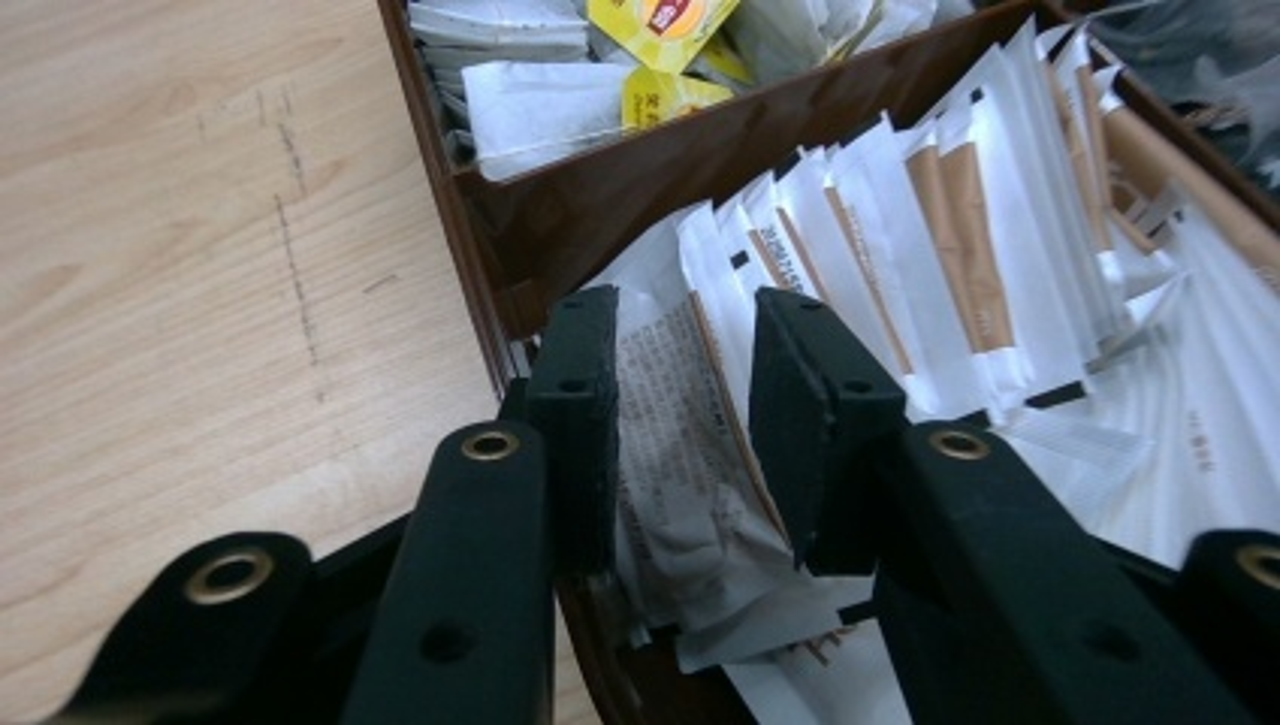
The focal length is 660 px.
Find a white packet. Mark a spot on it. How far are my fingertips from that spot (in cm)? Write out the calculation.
Where the fingertips would meet: pixel (669, 334), depth ~ 10.8 cm
White packet: pixel (544, 104), depth ~ 14.2 cm
Forward = object depth - fingertip depth = 14.2 - 10.8 = 3.4 cm
Right of the fingertips ~ -2.5 cm
Down from the fingertips ~ -5.1 cm
Total distance = sqrt(forward**2 + right**2 + down**2) = sqrt(3.4**2 + (-2.5)**2 + (-5.1)**2) = 6.6 cm
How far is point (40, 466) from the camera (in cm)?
16.7
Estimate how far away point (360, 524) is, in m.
0.15
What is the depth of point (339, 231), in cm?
19.1
